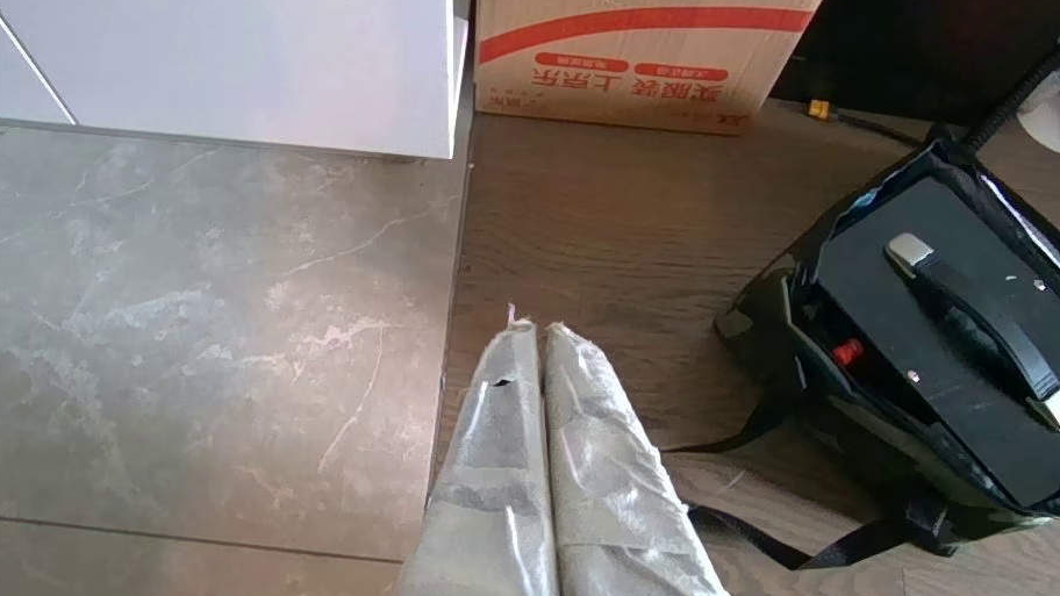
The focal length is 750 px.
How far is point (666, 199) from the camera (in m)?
0.80
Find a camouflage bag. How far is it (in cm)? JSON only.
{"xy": [949, 507], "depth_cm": 57.8}
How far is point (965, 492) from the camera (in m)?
0.55
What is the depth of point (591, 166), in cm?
81.4
